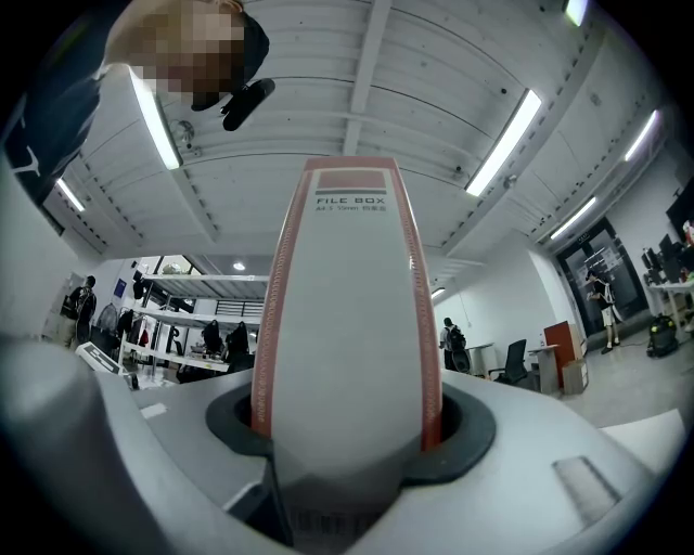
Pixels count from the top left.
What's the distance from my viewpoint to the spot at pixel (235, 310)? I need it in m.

around 6.553 metres

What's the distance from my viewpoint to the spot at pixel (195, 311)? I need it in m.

around 5.624 metres

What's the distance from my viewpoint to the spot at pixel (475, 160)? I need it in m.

around 1.321 metres

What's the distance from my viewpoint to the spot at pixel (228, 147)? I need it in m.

around 1.140 metres

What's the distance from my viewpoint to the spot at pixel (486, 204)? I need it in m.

around 1.730 metres

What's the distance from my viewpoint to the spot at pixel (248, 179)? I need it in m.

around 1.502 metres

